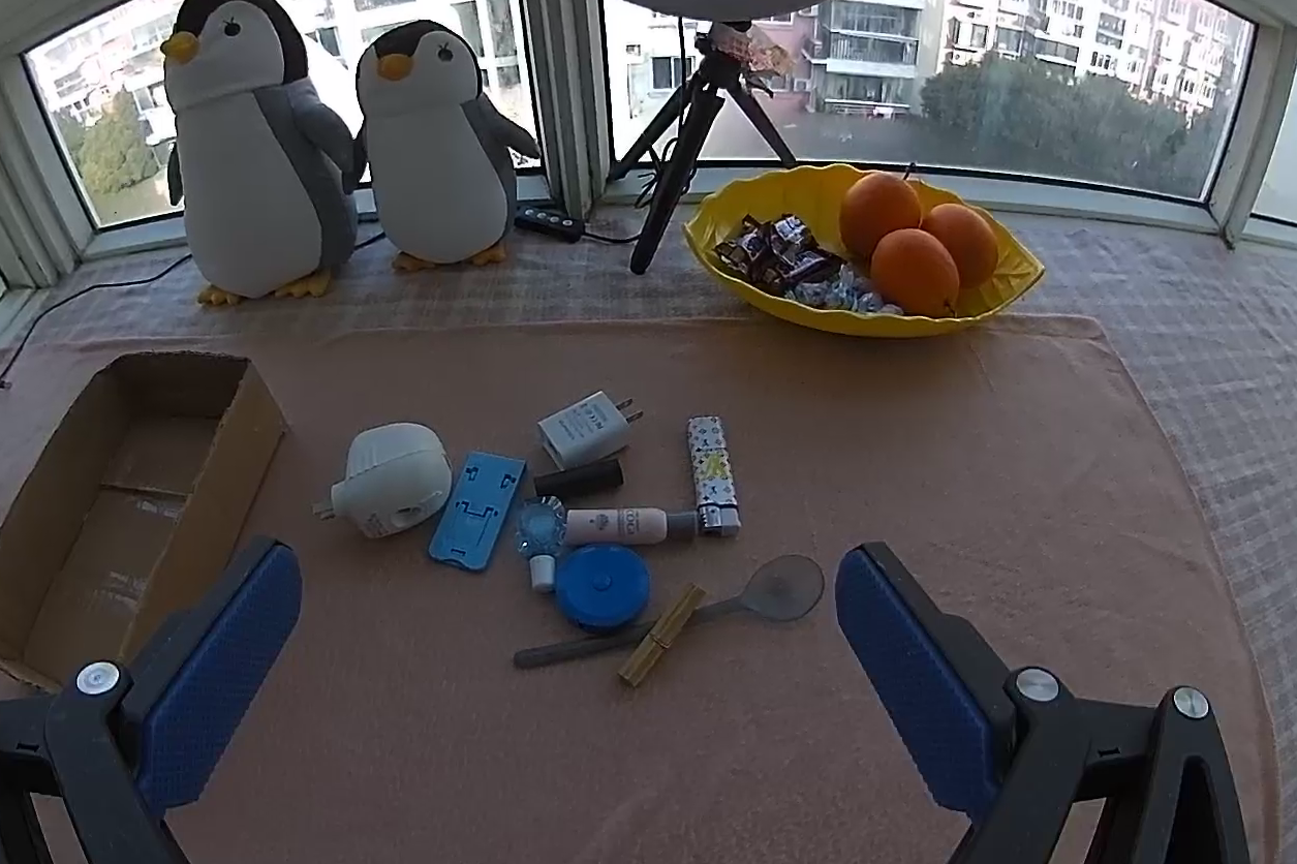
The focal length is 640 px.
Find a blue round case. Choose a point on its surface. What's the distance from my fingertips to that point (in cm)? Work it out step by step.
Where the fingertips would meet: pixel (572, 535), depth ≈ 12.9 cm
Blue round case: pixel (603, 585), depth ≈ 31.7 cm
Ahead = object depth - fingertip depth = 31.7 - 12.9 = 18.8 cm
Right of the fingertips ≈ 1.8 cm
Down from the fingertips ≈ 8.1 cm
Straight-line distance = √(ahead² + right² + down²) = √(18.8² + 1.8² + 8.1²) = 20.5 cm
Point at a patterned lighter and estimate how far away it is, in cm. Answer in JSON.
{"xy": [714, 476], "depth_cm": 36.1}
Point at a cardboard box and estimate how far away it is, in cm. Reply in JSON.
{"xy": [120, 500], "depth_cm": 38.9}
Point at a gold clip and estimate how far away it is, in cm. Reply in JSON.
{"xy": [662, 637], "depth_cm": 28.8}
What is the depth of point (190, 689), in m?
0.068
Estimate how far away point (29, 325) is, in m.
0.599
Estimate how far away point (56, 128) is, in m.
0.589
